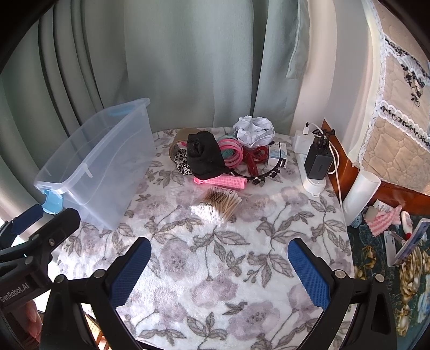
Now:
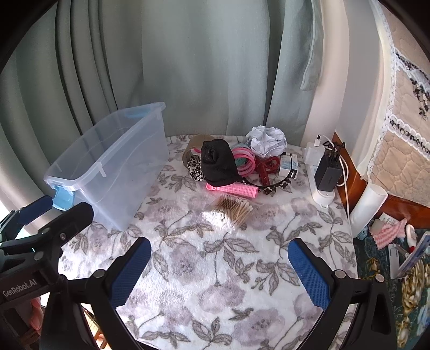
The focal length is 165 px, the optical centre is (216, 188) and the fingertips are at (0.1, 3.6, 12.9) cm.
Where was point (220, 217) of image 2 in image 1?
[208, 211]
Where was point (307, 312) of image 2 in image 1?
[302, 303]
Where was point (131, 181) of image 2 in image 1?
[118, 180]
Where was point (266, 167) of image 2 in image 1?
[254, 157]
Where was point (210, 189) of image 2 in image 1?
[198, 183]
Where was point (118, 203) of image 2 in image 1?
[107, 203]
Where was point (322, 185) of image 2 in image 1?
[312, 173]
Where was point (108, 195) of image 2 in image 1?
[96, 196]
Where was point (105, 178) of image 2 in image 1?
[91, 178]
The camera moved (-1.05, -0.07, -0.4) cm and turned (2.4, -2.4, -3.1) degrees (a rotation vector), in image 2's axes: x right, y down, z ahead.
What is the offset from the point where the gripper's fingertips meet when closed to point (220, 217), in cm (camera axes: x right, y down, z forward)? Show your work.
Same point in image 1: (208, 211)
Lens distortion: small
Corrected for the turn = (208, 211) rotated by (-2.4, 2.4, 3.1) degrees = (213, 218)
Parallax in x = 213 - 220 = -7 px, too small to triangulate
Depth by eye ≈ 27.7 cm
Right of the camera = (x - centre x) × depth / focal length = (220 - 216) × 27.7 / 165 = 0.7 cm
Down from the camera = (y - centre y) × depth / focal length = (217 - 188) × 27.7 / 165 = 4.9 cm
From the fingertips = (right, down, depth) - fingertips = (0.7, 4.9, 27.7) - (0.1, 3.6, 12.9) = (0.6, 1.3, 14.8) cm
Between the fingers? no
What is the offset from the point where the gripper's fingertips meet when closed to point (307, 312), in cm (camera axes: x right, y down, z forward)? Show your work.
Same point in image 1: (302, 303)
Lens distortion: too large to triangulate
Depth by eye ≈ 16.8 cm
Right of the camera ≈ 13.5 cm
Down from the camera ≈ 18.6 cm
From the fingertips = (right, down, depth) - fingertips = (13.5, 18.6, 16.8) - (0.1, 3.6, 12.9) = (13.4, 15.0, 3.9) cm
Between the fingers? no
